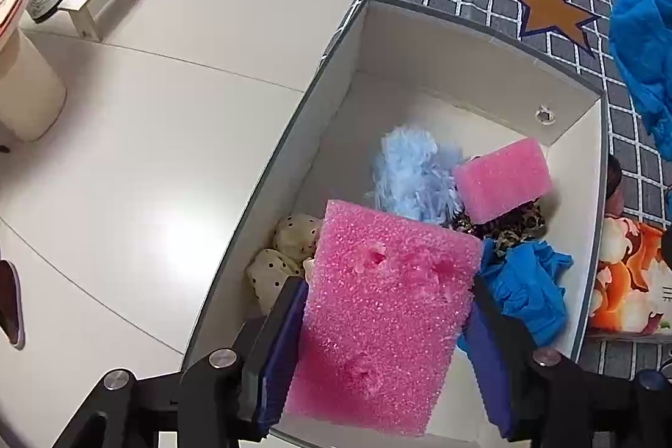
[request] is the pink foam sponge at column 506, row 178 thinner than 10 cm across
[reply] Yep
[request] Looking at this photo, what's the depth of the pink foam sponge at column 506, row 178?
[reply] 25.2 cm
